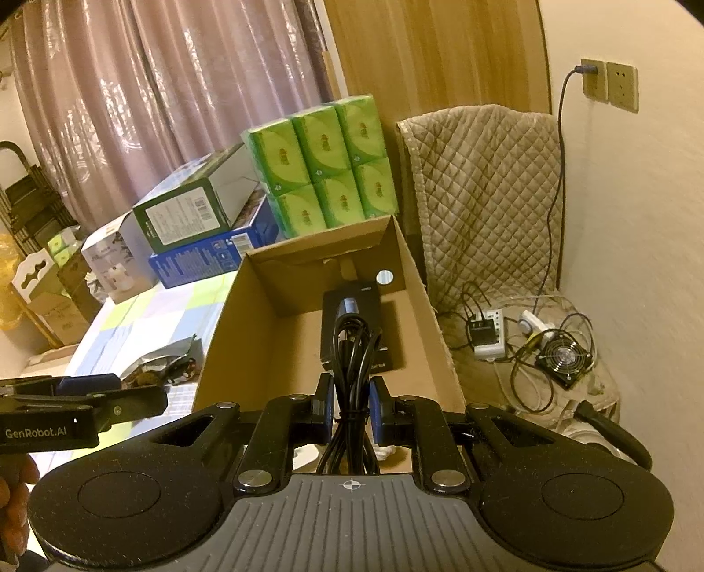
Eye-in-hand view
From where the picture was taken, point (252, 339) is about 40.4 cm away.
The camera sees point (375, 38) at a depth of 52.9 cm.
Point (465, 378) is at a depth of 71.8 cm.
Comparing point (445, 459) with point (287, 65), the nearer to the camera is point (445, 459).
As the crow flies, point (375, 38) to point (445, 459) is 75.8 cm.
